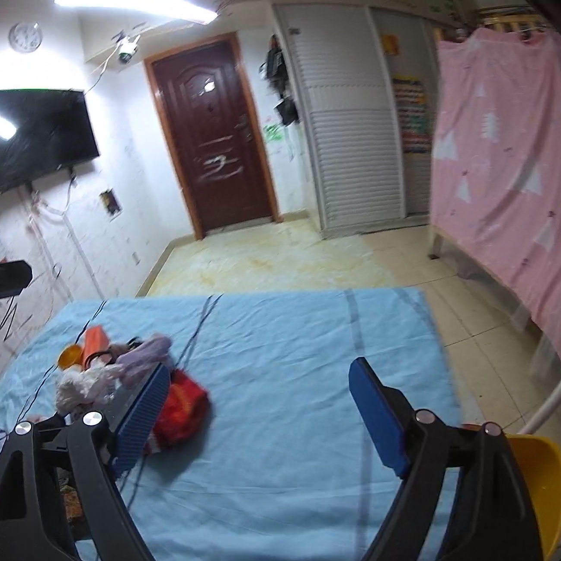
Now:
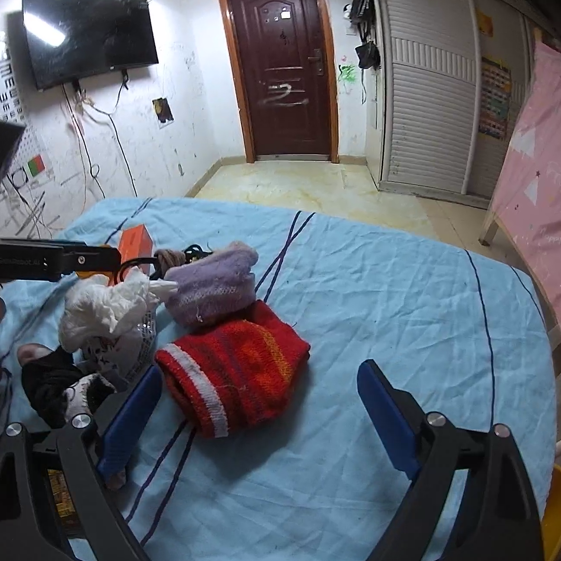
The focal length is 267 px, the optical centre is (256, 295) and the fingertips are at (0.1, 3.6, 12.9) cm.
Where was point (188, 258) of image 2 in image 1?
[129, 348]
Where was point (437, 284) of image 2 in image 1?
[313, 328]
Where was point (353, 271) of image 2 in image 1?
[245, 335]
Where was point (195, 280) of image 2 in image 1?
[133, 362]
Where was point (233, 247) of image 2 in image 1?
[153, 337]
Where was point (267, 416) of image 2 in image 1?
[179, 436]
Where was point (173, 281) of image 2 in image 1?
[120, 364]
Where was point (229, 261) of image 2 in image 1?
[152, 346]
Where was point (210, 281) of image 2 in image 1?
[141, 361]
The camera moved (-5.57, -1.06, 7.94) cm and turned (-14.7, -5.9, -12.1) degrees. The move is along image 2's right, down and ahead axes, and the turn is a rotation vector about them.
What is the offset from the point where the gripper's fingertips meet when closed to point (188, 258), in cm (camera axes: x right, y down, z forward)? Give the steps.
Match in image 1: (129, 348)
Lens distortion: too large to triangulate
Depth by eye ~ 18.0 cm
Right of the camera ~ -4.7 cm
Down from the camera ~ -2.6 cm
From the fingertips = (right, down, depth) - fingertips = (-4.7, -2.6, 18.0) - (0.1, 3.6, 12.9) = (-4.8, -6.2, 5.1) cm
Would the fingertips close on that exact spot? no
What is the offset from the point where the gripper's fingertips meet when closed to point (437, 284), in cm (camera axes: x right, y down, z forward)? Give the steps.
Match in image 1: (313, 328)
Lens distortion: too large to triangulate
Depth by eye ~ 16.6 cm
Right of the camera ~ 13.6 cm
Down from the camera ~ -0.8 cm
From the fingertips = (right, down, depth) - fingertips = (13.6, -0.8, 16.6) - (0.1, 3.6, 12.9) = (13.5, -4.4, 3.7) cm
Would the fingertips close on that exact spot? no
